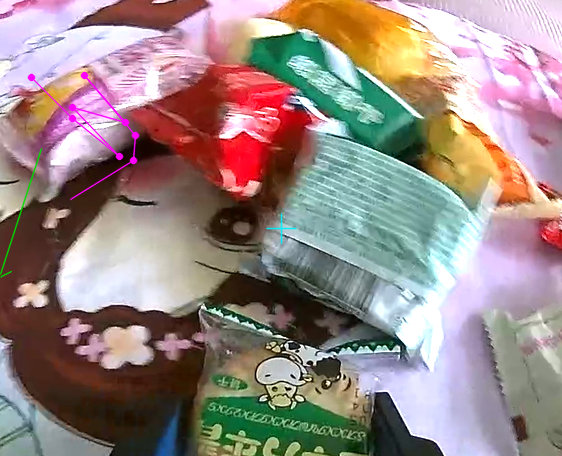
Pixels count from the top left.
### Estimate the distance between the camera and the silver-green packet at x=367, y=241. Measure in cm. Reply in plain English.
The silver-green packet at x=367, y=241 sits about 12.6 cm away.

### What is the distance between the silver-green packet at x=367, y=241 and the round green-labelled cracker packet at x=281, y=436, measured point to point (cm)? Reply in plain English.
About 6.2 cm.

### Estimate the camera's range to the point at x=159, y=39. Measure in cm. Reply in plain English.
Close to 18.4 cm.

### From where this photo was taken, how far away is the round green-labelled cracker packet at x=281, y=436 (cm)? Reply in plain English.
9.4 cm from the camera.

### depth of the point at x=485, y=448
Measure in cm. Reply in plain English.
Around 11.5 cm.

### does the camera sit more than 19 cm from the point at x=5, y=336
no

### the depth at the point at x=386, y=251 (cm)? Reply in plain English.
Roughly 12.4 cm from the viewpoint.

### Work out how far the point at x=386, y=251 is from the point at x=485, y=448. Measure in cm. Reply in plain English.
Close to 7.6 cm.

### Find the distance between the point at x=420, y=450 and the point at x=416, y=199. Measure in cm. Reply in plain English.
Just about 7.5 cm.

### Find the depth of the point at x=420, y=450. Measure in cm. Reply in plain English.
Maybe 8.1 cm.

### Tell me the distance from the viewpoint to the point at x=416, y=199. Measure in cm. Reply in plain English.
That's 12.7 cm.

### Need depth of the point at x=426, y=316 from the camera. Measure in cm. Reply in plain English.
It's 12.3 cm away.

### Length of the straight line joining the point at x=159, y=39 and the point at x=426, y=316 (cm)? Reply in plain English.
It's about 16.9 cm.

